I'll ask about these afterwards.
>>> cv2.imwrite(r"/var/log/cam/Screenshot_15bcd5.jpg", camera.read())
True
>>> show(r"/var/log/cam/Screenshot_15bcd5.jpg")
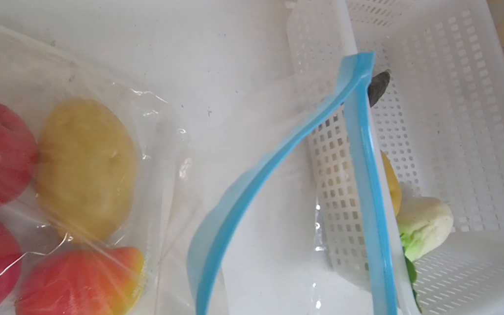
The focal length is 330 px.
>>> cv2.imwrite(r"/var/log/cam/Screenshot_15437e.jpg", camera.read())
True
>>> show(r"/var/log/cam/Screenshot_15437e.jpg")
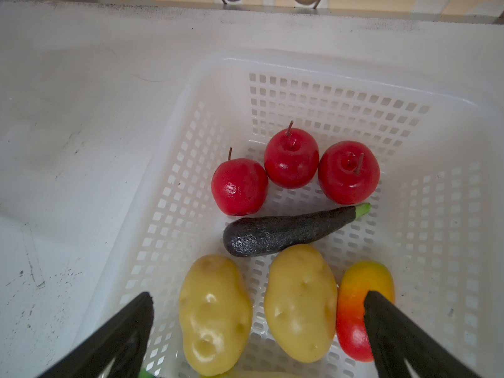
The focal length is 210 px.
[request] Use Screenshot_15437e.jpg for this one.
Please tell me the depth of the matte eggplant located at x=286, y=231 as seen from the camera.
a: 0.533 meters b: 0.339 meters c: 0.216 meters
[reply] c
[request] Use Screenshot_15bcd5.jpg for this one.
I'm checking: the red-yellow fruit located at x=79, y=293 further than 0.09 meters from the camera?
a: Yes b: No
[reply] a
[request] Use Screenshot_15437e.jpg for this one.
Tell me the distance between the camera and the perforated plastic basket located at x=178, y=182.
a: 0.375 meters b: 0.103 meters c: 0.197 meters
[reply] c
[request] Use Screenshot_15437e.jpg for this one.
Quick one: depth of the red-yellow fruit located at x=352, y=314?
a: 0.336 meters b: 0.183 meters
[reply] b
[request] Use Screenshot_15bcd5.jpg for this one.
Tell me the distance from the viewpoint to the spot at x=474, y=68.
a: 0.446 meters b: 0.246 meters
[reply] a
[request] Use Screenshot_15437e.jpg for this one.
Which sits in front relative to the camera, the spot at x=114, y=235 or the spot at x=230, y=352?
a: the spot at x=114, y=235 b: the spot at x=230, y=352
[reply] b
